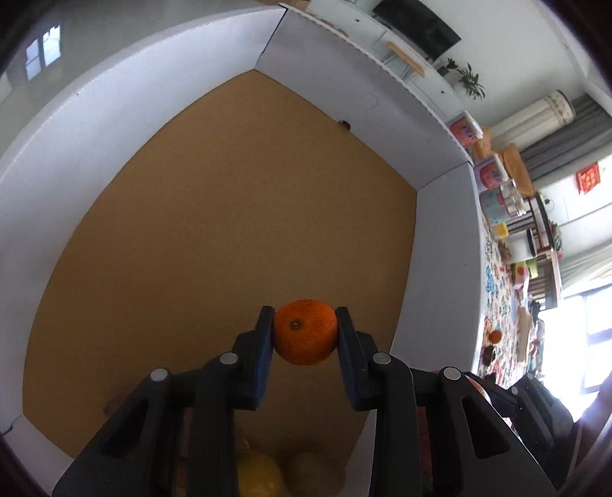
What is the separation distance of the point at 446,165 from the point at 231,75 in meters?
0.282

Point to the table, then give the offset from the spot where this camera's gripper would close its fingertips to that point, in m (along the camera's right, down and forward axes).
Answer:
(500, 304), offset (0.490, 0.094, 0.295)

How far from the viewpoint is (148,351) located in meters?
0.119

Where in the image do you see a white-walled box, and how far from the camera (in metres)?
(440, 229), 0.233 metres

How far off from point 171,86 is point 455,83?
2906 mm

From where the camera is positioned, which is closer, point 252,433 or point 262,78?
point 252,433

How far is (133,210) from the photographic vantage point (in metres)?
0.134

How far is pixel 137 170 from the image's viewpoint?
0.460 ft

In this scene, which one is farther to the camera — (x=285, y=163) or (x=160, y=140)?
(x=285, y=163)

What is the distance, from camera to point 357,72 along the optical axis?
196 mm

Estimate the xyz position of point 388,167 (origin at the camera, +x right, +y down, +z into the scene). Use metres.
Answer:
(0.114, -0.115, 0.286)

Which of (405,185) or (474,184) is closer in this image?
(474,184)

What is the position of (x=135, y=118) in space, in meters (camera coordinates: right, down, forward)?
(-0.116, -0.093, 0.113)

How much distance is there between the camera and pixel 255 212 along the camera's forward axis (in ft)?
0.592

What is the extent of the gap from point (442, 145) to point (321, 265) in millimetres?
212

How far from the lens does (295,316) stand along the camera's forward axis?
0.105 m

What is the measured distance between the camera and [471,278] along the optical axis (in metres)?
0.168

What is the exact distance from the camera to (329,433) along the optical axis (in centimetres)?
15.9

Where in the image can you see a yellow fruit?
[260, 478]

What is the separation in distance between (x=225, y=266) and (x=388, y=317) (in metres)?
0.163
